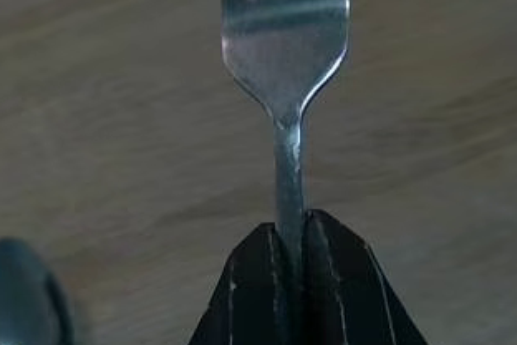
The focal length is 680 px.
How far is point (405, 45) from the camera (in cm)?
35.1
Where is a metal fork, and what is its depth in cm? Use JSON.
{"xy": [284, 40], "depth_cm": 12.8}
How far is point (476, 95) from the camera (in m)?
0.325
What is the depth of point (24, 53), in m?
0.362
